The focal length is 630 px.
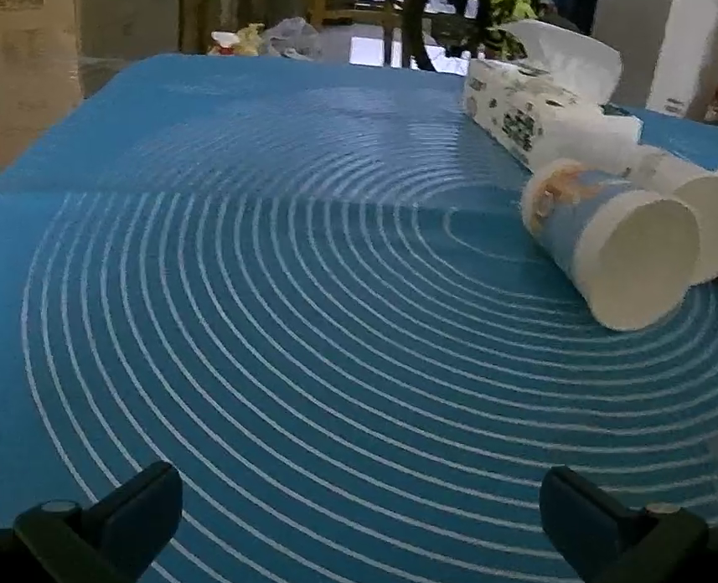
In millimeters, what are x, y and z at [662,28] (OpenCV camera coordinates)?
(756, -672, 1342)

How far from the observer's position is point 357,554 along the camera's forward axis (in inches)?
6.82

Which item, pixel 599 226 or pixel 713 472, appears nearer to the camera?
pixel 713 472

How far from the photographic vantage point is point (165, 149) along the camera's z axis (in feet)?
1.319

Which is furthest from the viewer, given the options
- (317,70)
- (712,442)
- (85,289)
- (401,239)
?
(317,70)

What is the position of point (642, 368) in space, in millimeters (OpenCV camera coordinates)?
(125, 33, 256)

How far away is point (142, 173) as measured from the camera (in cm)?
36.8

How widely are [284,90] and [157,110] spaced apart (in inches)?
4.48

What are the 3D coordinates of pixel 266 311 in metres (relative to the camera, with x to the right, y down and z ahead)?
(-0.040, 0.008, 0.267)

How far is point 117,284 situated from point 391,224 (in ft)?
0.484

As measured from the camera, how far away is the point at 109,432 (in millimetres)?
201

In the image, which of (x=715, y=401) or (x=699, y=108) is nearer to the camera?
(x=715, y=401)

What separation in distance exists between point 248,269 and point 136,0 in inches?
38.67

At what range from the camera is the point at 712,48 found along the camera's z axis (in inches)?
51.42

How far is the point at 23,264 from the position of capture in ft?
0.916

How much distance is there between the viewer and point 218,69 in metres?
0.568

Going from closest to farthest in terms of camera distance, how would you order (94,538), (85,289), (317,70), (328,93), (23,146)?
(94,538)
(85,289)
(328,93)
(317,70)
(23,146)

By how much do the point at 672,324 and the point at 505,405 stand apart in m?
0.118

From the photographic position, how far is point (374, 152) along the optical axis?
42.1cm

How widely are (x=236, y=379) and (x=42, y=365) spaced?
0.080 metres

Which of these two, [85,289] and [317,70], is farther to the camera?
[317,70]

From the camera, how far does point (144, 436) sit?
0.201 m

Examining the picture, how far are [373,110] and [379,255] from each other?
0.737 feet
